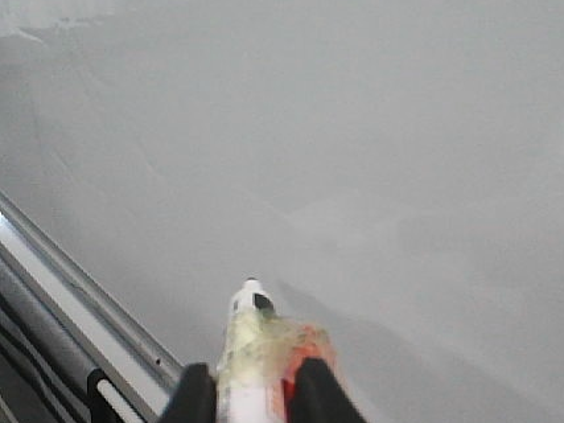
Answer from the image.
Pixel (468,224) and pixel (252,97) differ in depth, and the closer of them is pixel (468,224).
The Euclidean distance from pixel (448,299) to pixel (468,224) measures 2.5 centimeters.
From the camera's viewpoint, the farther of pixel (345,325) and pixel (107,74) is pixel (107,74).
Weighing pixel (374,345) against pixel (416,90) for camera distance, the nearer is pixel (416,90).
The distance from the camera to pixel (448,299) is 18.3 centimeters.
Pixel (252,97) and pixel (416,90) are 6.9 centimeters apart.
